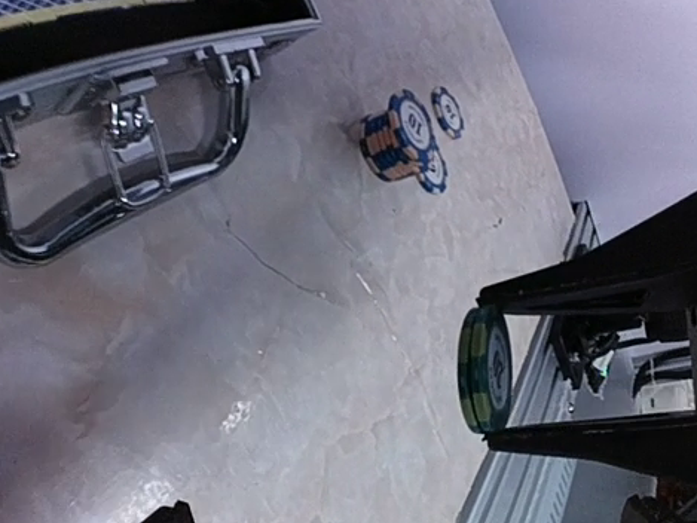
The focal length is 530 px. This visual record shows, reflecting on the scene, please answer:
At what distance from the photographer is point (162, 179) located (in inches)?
6.18

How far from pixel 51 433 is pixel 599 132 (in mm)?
663

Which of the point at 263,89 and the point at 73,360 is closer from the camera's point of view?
the point at 73,360

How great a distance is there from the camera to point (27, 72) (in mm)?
110

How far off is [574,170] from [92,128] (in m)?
0.631

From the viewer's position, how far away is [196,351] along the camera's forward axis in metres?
0.169

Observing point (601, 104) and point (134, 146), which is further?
point (601, 104)

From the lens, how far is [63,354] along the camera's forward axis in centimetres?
13.3

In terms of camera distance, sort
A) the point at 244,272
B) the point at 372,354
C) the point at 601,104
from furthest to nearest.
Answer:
the point at 601,104 → the point at 372,354 → the point at 244,272

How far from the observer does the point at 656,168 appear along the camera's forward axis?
1.937 feet

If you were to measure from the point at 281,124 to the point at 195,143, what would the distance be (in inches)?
2.00

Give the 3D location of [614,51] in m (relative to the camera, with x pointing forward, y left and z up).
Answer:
(0.546, -0.317, 0.260)

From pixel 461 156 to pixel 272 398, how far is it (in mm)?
243

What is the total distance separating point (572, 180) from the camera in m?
0.657

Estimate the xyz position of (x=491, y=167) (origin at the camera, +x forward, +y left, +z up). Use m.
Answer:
(0.410, -0.115, 0.077)

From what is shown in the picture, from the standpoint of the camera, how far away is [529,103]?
55.8 cm

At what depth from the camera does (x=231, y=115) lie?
0.178 m

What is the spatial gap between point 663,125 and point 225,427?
2.051 feet

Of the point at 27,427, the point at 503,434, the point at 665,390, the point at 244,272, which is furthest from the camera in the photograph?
the point at 665,390

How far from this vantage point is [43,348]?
12.9cm

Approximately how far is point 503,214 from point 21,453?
371 millimetres

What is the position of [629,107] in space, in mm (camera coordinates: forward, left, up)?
(572, -346, 196)

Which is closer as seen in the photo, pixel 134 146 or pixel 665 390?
pixel 134 146
